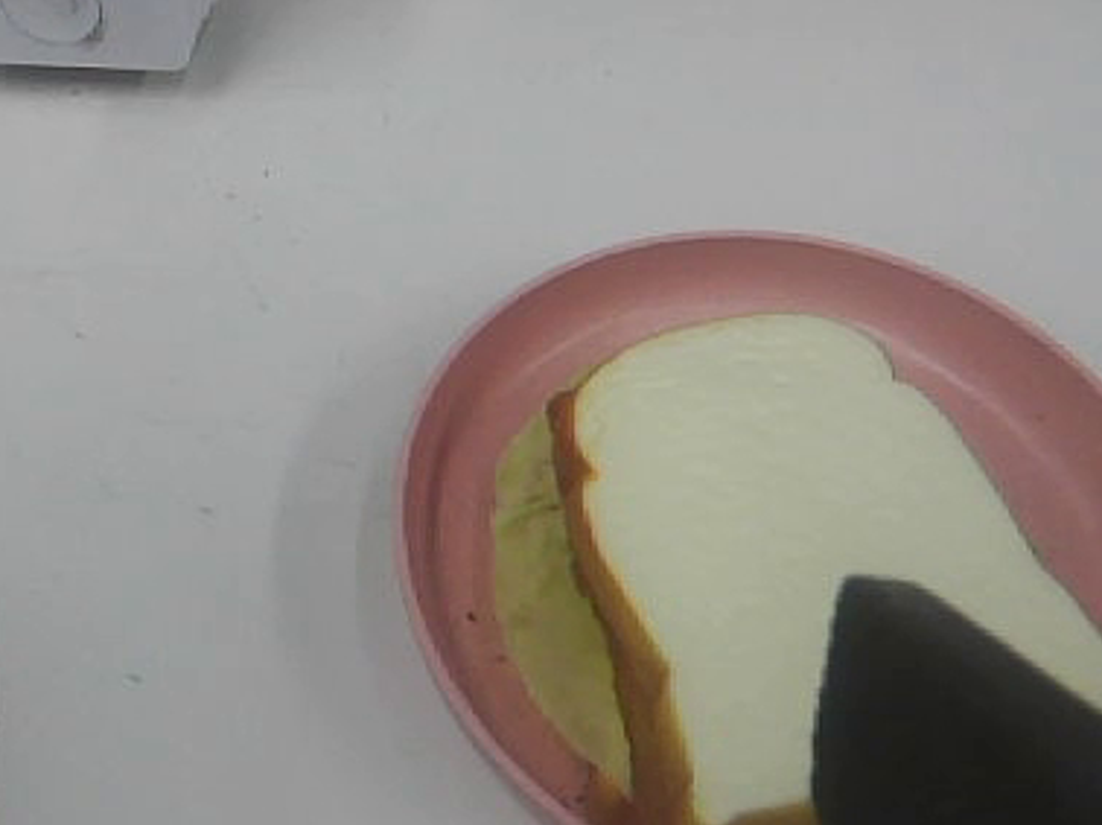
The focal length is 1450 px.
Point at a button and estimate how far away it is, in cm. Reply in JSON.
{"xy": [48, 1], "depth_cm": 51.3}
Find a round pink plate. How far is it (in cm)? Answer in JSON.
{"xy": [1080, 473], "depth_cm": 41.4}
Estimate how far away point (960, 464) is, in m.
0.370
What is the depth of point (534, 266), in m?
0.485
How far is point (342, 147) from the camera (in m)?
0.528
